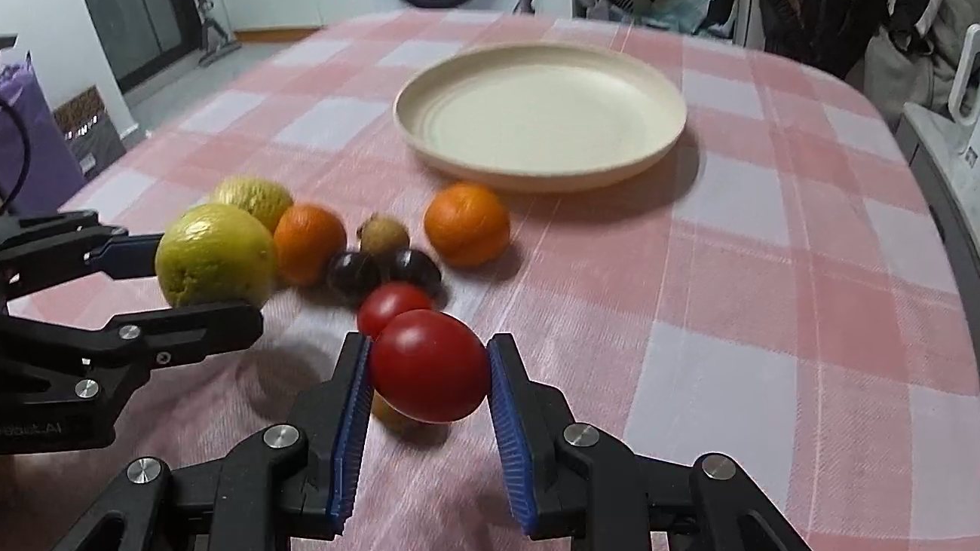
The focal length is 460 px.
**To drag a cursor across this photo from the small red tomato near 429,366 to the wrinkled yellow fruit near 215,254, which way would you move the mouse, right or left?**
left

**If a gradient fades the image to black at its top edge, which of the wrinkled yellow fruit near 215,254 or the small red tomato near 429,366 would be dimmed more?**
the wrinkled yellow fruit

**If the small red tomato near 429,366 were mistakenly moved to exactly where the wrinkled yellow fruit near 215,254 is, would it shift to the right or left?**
left

